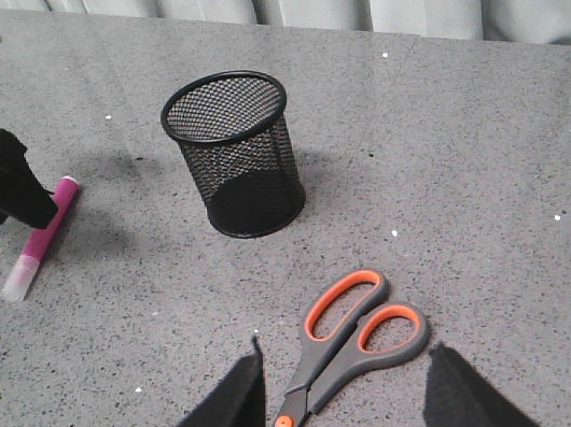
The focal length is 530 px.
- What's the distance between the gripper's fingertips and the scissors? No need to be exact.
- 213 mm
